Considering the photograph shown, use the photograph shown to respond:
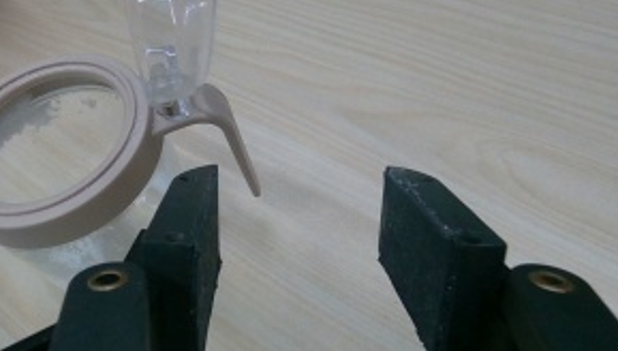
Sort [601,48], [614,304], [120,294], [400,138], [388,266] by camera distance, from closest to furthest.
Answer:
[120,294] → [388,266] → [614,304] → [400,138] → [601,48]

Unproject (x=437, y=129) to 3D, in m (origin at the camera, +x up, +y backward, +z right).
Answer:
(0.025, -0.264, 0.070)

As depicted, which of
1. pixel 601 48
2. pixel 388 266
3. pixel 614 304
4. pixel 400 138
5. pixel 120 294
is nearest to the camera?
pixel 120 294

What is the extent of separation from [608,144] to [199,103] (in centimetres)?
21.2

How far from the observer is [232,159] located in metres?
0.26

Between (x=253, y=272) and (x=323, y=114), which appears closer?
(x=253, y=272)

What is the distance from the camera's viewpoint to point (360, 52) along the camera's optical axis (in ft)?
0.99

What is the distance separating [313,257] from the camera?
0.23 metres

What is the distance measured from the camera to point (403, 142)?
26.0 cm

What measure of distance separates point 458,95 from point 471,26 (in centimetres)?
6.1

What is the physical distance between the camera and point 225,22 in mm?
325

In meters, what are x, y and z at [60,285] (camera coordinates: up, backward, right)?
(-0.056, -0.223, -0.125)

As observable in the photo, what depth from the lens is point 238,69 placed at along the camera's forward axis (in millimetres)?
298

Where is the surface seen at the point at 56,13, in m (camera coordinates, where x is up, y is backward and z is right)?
(0.127, -0.345, -0.198)

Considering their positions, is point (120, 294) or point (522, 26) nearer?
point (120, 294)

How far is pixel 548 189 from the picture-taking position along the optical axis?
0.24 metres

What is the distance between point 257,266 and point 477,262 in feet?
0.53

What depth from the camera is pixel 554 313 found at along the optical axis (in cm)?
6.5

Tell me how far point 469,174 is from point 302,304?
0.359 ft

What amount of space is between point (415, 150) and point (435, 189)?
0.17 meters

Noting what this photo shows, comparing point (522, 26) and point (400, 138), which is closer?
point (400, 138)

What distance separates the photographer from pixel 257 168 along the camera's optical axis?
0.838 feet

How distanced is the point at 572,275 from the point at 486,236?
13 mm
